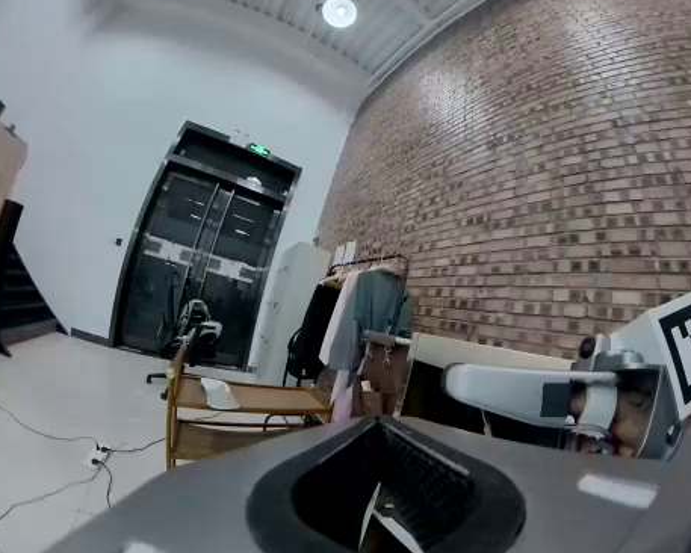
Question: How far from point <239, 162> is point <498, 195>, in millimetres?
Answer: 3568 millimetres.

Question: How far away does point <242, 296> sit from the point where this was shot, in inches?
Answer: 129.8 inches.

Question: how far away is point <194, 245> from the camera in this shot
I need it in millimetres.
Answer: 3020 millimetres.

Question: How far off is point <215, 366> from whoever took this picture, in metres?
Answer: 2.951 metres.

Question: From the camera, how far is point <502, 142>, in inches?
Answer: 44.5 inches.

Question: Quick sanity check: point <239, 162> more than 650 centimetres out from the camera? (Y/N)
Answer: N.

